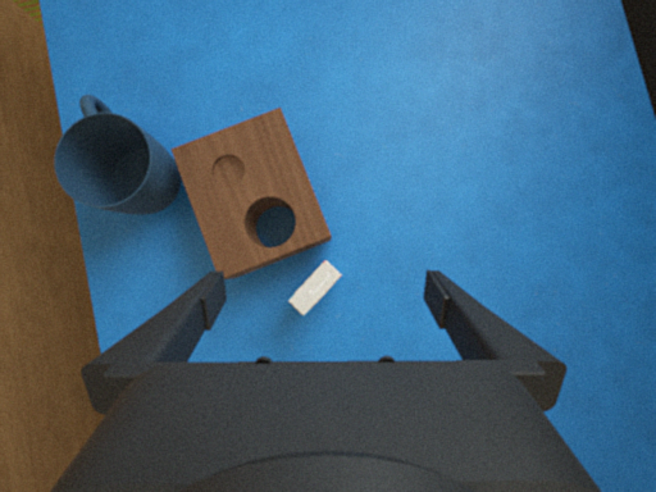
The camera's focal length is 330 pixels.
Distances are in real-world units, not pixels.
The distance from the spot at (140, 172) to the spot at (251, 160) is 5in.
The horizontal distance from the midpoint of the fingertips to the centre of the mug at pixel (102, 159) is 8in.
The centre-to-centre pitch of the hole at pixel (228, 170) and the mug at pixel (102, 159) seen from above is 4in.
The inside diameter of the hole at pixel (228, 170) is 1in.
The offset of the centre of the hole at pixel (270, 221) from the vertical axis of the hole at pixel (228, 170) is 2in.
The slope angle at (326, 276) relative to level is 0 degrees.
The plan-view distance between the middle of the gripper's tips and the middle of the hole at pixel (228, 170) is 5in.
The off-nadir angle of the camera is 4 degrees.
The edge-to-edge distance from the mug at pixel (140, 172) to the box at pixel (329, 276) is 5in.
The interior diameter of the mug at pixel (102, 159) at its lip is 3in.
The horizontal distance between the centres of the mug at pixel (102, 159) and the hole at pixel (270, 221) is 5in.
